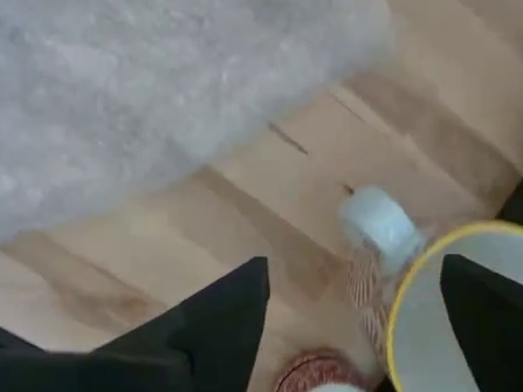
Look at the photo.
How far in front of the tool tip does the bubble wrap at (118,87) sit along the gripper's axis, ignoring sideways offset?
136 mm
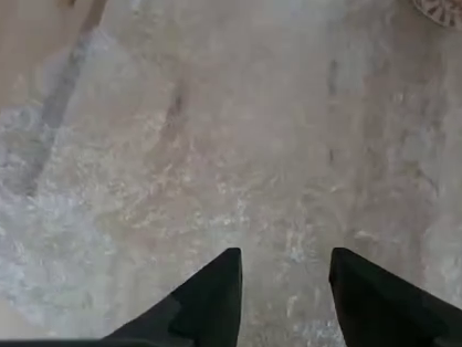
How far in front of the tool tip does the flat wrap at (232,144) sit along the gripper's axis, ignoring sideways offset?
48 mm
